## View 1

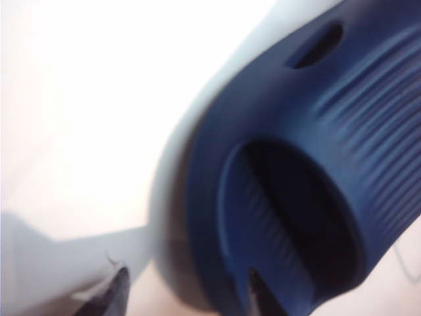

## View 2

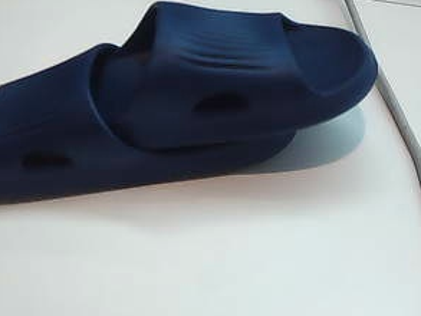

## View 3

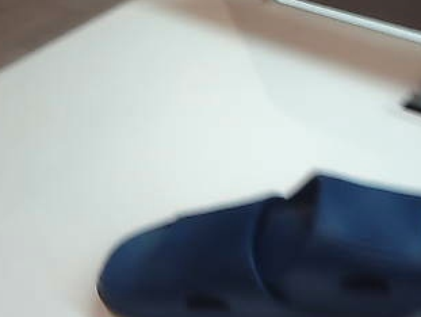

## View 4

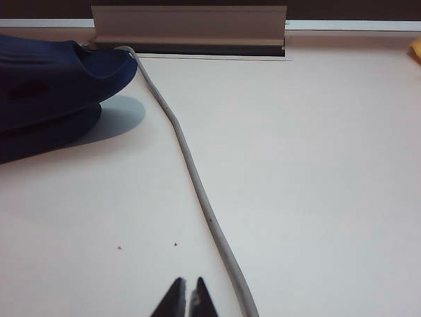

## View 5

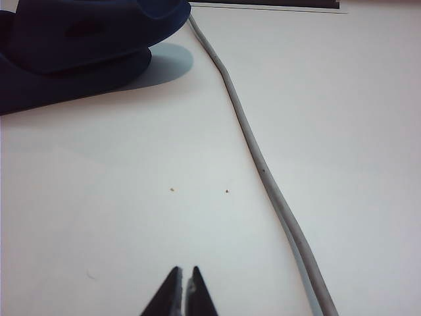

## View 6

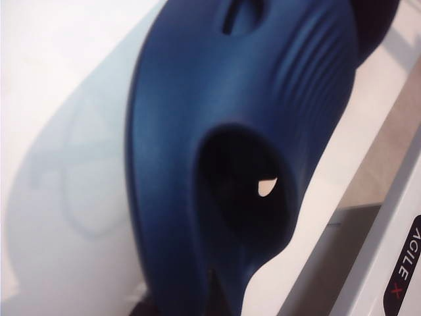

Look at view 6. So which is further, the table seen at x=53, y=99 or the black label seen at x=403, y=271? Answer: The black label
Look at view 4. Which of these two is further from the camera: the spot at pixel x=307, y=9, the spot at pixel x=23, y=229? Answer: The spot at pixel x=307, y=9
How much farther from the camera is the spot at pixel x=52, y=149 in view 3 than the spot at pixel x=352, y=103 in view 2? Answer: 33.0 cm
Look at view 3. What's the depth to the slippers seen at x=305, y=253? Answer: 44.2 cm
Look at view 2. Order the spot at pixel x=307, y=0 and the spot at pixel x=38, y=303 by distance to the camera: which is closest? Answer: The spot at pixel x=38, y=303
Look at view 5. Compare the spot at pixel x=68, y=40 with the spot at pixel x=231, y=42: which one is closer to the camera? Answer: The spot at pixel x=68, y=40
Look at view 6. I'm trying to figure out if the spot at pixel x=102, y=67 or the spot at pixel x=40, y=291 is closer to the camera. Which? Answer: The spot at pixel x=40, y=291
